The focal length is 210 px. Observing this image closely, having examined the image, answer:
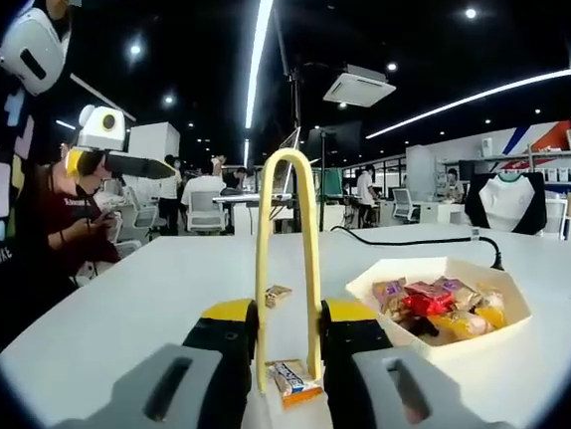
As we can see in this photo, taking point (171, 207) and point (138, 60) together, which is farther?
point (171, 207)

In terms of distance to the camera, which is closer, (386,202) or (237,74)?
(237,74)

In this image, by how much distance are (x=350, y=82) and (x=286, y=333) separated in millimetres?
3183

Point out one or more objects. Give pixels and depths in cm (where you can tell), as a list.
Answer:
- counter [150,287]: 22.9 cm
- white paper container [439,302]
- small wrapped snack [294,379]: 10.8 cm

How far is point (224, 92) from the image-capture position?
10.917ft

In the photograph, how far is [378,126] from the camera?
4.312 meters

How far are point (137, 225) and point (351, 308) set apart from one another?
288.3 cm

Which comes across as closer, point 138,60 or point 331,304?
point 331,304

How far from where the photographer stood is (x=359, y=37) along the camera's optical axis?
182.6 cm

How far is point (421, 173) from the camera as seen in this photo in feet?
15.793

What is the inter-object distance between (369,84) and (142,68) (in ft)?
11.593

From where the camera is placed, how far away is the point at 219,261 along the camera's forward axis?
0.373 metres

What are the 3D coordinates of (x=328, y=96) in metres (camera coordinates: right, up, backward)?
(0.703, 1.924, -2.976)

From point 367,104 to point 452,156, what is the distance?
304.3 centimetres

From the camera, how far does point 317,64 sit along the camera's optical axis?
8.085 feet

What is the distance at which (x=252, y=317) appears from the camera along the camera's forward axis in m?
0.090

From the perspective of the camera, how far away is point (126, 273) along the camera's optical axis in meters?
0.258

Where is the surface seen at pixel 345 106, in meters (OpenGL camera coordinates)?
(1.212, 2.179, -3.700)
